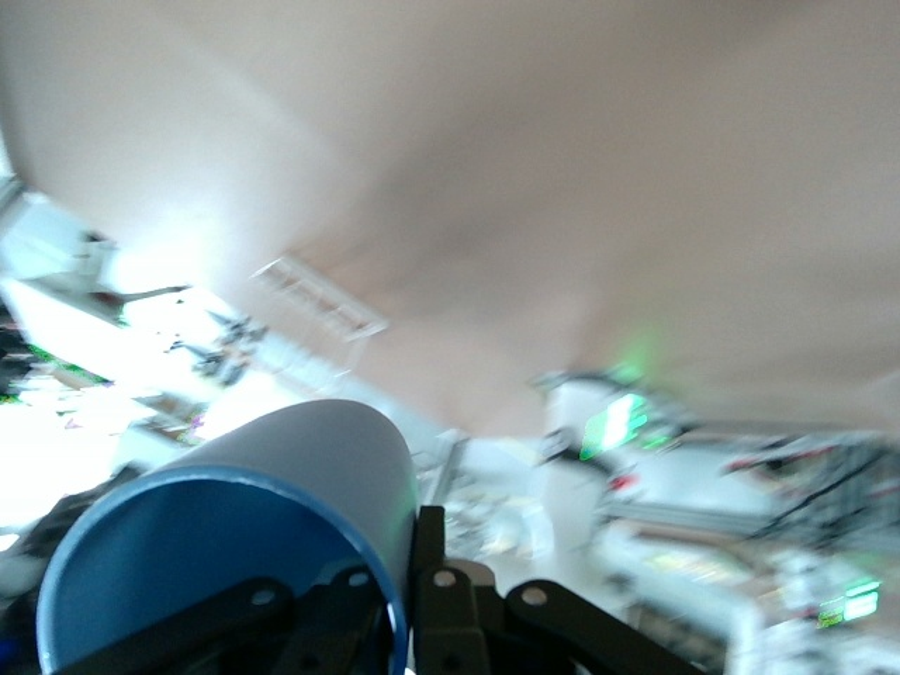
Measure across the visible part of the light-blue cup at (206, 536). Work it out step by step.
Actual size ≈ 7.6 cm
Opposite edges: (67, 535), (411, 538)
Size in pixels = √((411 − 67)² + (538 − 535)²) = 344 px
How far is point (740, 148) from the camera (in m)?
0.425
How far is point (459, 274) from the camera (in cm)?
76.1
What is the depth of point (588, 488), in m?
0.821
